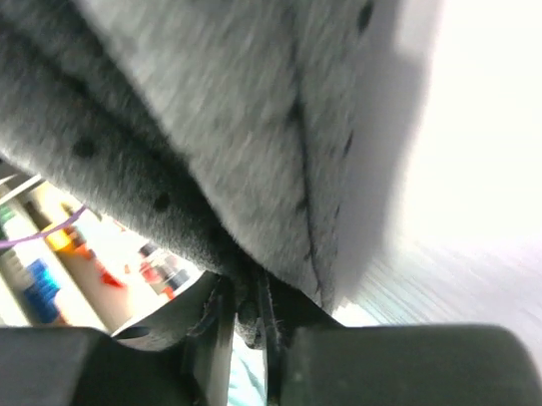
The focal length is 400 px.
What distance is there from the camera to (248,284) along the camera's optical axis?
0.412 feet

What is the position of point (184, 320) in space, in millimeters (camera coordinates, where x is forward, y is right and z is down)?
(81, -18, 24)

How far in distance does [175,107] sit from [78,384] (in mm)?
53

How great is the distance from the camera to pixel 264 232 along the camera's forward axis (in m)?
0.102

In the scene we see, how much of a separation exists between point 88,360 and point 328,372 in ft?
0.070

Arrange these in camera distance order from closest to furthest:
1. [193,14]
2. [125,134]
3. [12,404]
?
[12,404]
[193,14]
[125,134]

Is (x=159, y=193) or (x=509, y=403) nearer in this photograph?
(x=509, y=403)

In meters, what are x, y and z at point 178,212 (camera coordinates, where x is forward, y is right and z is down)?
(0.106, -0.025, 0.003)

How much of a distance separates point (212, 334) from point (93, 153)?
48 mm

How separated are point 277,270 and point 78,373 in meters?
0.080

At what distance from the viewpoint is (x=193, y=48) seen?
6.6 centimetres

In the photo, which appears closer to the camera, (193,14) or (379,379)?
(379,379)

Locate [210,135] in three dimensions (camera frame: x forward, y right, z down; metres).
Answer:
(0.080, -0.012, -0.014)

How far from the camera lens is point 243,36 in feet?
0.219

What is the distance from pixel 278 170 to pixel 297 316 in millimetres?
32

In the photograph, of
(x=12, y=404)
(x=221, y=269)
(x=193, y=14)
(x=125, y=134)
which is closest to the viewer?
(x=12, y=404)

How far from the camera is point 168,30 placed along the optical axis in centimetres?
6.4

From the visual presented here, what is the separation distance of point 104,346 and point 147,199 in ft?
0.212

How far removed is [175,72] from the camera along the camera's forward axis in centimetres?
6.9

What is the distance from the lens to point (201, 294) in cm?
9.6

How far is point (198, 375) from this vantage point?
6.8cm

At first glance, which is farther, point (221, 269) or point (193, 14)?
point (221, 269)

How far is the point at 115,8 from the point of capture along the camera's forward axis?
6.0cm
